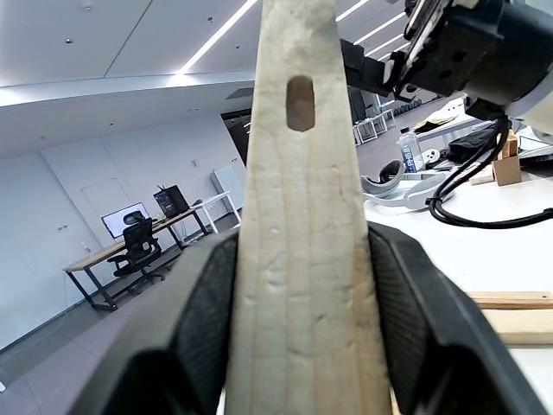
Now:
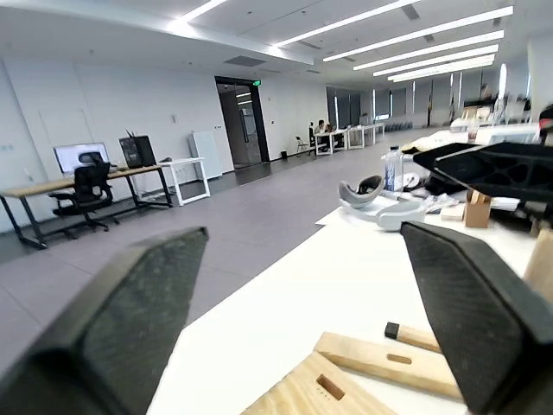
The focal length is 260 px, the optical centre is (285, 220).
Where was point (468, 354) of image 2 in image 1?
on the gripper
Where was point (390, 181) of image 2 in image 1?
[410, 162]
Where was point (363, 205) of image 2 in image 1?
[388, 192]
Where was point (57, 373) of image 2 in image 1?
on the gripper
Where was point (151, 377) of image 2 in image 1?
on the gripper
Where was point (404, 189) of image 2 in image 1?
[427, 166]
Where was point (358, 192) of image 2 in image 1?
[380, 182]
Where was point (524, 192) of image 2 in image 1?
moved
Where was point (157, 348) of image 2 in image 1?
on the gripper
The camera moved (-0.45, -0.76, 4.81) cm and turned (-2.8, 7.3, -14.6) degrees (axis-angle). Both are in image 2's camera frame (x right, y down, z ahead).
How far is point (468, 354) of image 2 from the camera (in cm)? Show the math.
Match in image 1: it moves with the camera, so can't triangulate
Depth by eye: about 6.0 cm
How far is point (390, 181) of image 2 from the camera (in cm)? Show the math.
Match in image 1: (410, 162)
Lens distortion: small
Without the rotation = (410, 162) rotated by (2.8, -7.3, 14.6) degrees = (384, 180)
Disparity in x = 384 - 390 = -6 px, too small to triangulate
Depth by eye: about 94.8 cm
